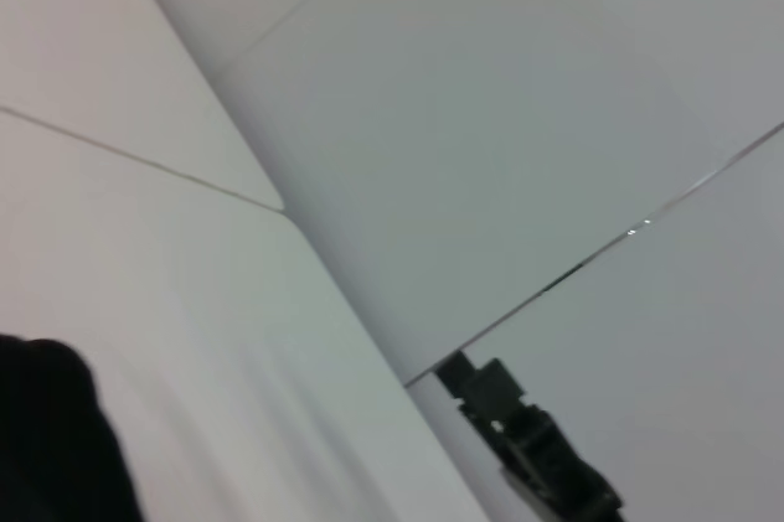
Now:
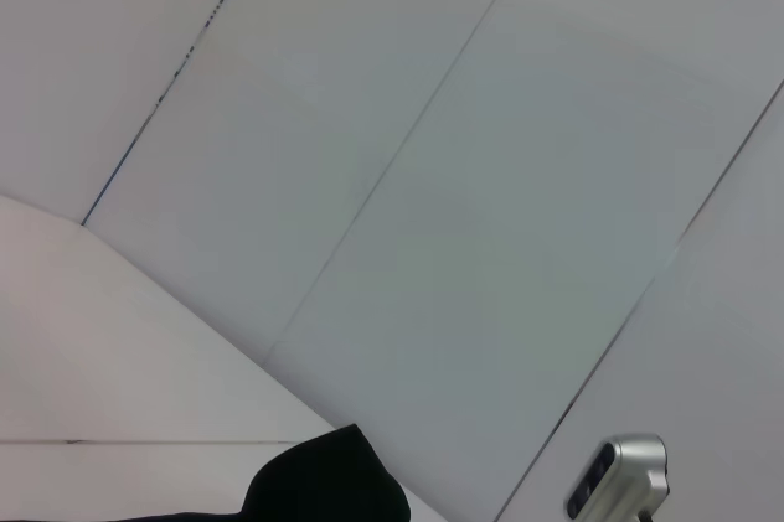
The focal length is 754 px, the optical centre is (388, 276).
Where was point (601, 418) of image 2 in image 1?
[612, 288]
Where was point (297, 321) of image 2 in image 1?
[271, 33]
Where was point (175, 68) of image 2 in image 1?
out of view
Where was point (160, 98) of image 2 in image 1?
out of view
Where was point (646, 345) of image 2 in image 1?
[712, 218]
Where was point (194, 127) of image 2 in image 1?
out of view
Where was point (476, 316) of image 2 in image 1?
[506, 107]
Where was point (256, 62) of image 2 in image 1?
out of view
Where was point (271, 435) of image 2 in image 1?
[177, 160]
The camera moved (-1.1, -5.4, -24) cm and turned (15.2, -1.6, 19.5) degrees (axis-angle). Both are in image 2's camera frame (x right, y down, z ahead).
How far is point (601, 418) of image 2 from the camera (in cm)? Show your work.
In image 1: (612, 288)
Lens distortion: small
With the camera's turn undone = (612, 288) rotated by (-15.2, 1.6, -19.5) degrees = (666, 407)
Parallax in x = 666 − 601 = 65 px
Pixels from centre = 666 − 388 = 278 px
Depth = (focal length × move right − pixels from centre × move ahead) ÷ parallax = (754 × (-1.1) − 278 × (-24)) ÷ 65 = (-829.4 − (-6672)) ÷ 65 = 5842.6 ÷ 65 = 89.9 cm
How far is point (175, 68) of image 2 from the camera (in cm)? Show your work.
In image 1: out of view, so can't triangulate
Estimated depth ≈ 116.8 cm
